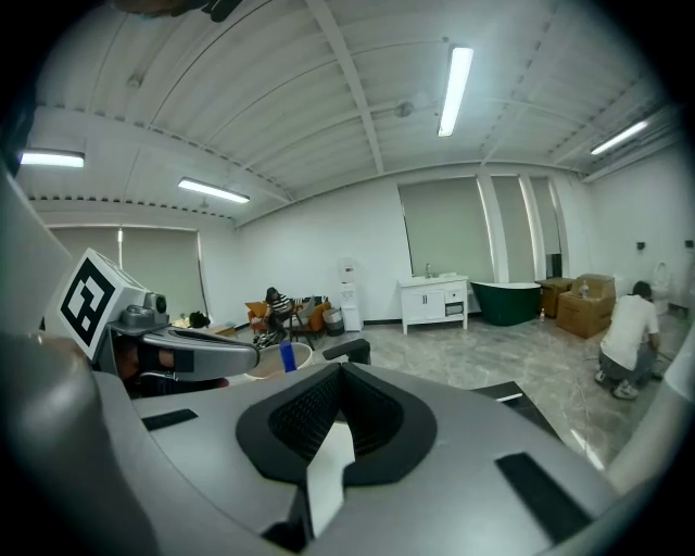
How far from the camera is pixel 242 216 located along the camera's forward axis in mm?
3437

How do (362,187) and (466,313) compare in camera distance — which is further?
(362,187)

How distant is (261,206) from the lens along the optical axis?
3224 mm

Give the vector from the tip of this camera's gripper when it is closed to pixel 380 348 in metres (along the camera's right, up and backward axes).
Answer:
(0.509, -0.818, -1.964)

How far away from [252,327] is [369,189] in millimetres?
3544

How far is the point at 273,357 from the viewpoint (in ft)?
4.718

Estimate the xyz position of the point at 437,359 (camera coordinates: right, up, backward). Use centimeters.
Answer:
(102.6, -84.3, -154.9)

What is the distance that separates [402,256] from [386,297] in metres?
0.755

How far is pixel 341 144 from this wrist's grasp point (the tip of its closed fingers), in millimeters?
2617

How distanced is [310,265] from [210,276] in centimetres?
230.6

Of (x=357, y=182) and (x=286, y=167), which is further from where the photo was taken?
(x=357, y=182)

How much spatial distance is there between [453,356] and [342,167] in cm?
313.1

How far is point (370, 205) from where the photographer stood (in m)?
2.753

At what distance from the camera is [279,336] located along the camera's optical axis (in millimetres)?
2503

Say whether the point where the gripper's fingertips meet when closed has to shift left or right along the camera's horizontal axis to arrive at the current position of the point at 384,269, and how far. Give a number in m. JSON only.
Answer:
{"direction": "right", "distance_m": 0.740}

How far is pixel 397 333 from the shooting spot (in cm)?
238.8

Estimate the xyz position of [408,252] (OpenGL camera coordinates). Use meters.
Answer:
(1.122, 0.515, -2.654)

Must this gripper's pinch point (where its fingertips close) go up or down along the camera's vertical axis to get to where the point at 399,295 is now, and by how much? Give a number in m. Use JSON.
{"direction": "down", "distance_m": 0.178}

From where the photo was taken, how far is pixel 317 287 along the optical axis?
321.9 cm

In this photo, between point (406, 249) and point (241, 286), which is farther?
point (241, 286)

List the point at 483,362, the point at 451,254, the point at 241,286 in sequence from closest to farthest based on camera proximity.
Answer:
the point at 483,362 < the point at 451,254 < the point at 241,286

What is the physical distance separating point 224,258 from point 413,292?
4053mm

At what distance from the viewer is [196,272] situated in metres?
2.866

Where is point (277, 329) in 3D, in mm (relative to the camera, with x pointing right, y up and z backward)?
(-1093, -784, -2583)

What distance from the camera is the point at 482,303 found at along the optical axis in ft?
6.635

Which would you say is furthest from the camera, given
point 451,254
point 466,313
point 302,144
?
point 451,254

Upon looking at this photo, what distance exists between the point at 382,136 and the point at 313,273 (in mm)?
2569
